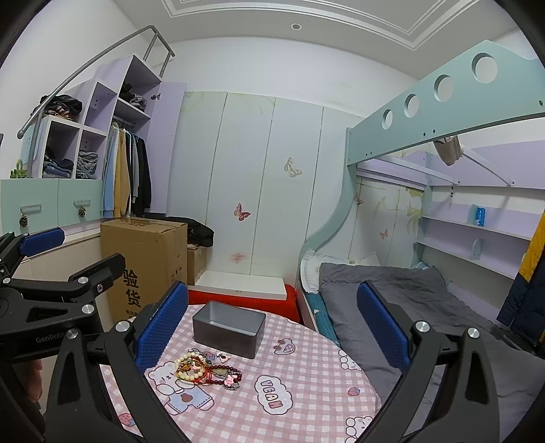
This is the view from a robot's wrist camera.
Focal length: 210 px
Prompt: Which is the more distant of the surface at 191,64 and the surface at 194,347?
Response: The surface at 191,64.

Prompt: what is the distance from camera to the surface at 119,315 minus the distance to the surface at 207,337
(in m)
Response: 0.5 meters.

Prompt: Quick one: depth of the surface at 217,49, in m?
Response: 1.4 meters.

Prompt: Distance between the surface at 194,245 and the surface at 411,81 please
(in m)
Response: 2.6 meters.

Prompt: distance camera the surface at 194,245
(in m)
Response: 1.3 meters.

Prompt: What depth does the camera see the surface at 411,81 at, in m?
Response: 1.5 meters.

Prompt: How far are the surface at 217,49 and the surface at 207,337 from each other, in m?
Response: 2.1 meters.

